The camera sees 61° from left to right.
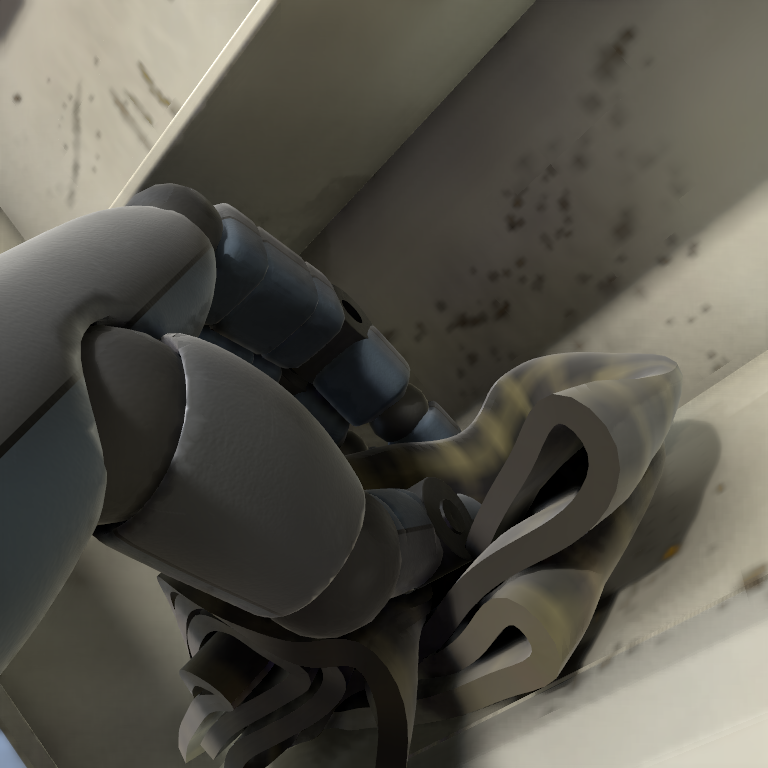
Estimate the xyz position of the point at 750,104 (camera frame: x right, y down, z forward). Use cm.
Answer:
(9.2, -7.0, 16.3)

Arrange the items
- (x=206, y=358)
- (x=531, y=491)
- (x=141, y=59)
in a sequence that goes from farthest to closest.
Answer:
1. (x=141, y=59)
2. (x=531, y=491)
3. (x=206, y=358)

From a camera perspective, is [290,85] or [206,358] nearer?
[206,358]

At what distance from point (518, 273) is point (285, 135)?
3.16 inches

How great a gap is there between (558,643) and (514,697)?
16 mm

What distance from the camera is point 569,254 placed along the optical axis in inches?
7.33

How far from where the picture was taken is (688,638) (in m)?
0.080

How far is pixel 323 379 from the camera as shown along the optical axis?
0.142 m

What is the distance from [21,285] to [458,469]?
3.59 inches

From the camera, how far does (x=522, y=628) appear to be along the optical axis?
91 millimetres

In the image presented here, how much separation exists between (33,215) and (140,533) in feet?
0.781

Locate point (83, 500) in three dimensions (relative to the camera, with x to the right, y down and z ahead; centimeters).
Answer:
(-2.8, 1.1, 6.1)

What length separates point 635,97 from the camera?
0.564 ft

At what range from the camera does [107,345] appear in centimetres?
7.0

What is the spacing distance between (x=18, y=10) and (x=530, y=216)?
211 millimetres

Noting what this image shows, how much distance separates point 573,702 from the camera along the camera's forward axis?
0.280 ft

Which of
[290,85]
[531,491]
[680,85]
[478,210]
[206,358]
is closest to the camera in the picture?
[206,358]

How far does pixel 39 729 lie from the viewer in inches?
6.36

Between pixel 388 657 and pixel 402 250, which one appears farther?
pixel 402 250

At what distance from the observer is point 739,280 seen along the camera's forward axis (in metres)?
0.171

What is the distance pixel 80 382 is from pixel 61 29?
0.236 meters

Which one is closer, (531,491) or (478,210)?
(531,491)

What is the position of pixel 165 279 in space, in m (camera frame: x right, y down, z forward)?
(-0.029, -0.014, 0.087)
